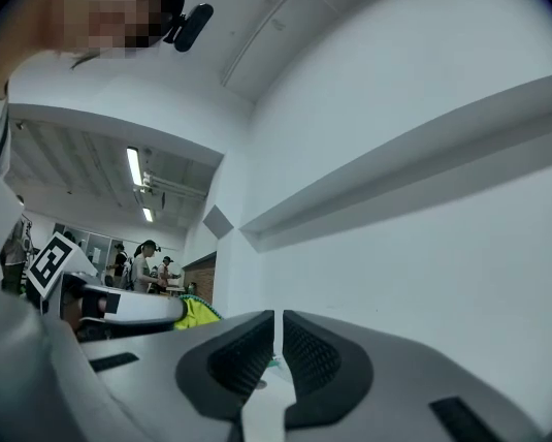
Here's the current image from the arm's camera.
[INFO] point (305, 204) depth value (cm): 71.0
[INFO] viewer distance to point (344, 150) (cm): 46.3
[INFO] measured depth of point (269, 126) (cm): 106.5
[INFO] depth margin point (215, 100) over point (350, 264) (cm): 86.1
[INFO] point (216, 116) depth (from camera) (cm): 133.6
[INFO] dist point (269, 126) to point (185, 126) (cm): 72.5
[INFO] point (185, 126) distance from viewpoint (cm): 111.5
